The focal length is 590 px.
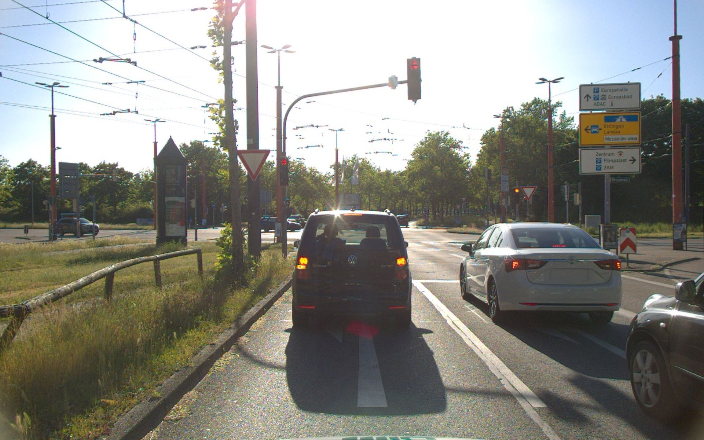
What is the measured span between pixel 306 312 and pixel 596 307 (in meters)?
3.97

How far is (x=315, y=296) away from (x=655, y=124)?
6622 cm

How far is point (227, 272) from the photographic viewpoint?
11.9 metres

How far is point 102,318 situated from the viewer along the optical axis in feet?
20.0

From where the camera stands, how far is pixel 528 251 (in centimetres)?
837

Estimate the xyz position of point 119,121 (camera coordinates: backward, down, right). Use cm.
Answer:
(-2434, -372, -980)

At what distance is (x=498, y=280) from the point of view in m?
8.87

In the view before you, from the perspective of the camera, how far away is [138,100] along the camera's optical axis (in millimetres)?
21729

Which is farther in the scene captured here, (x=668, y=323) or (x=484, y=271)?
(x=484, y=271)

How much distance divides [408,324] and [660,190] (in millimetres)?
65818

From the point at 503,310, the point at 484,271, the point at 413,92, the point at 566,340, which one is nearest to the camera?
the point at 566,340

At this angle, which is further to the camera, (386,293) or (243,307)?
(243,307)

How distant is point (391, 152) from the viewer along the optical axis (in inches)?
1433

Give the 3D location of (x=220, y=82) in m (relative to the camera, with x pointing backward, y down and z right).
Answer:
(-12.43, -2.67, -2.88)

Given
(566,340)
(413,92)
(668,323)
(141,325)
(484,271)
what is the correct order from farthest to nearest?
(413,92) > (484,271) > (566,340) > (141,325) > (668,323)

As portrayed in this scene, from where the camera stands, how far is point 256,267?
13.0 m

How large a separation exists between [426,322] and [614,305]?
2.55 meters

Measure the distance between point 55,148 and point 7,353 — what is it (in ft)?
170

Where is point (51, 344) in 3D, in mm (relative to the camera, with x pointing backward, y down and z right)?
(-5399, 1113, -2791)

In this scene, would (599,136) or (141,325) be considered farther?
(599,136)

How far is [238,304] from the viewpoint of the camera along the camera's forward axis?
9330 millimetres

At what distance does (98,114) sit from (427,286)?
50.1 ft

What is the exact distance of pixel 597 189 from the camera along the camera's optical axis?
6897cm
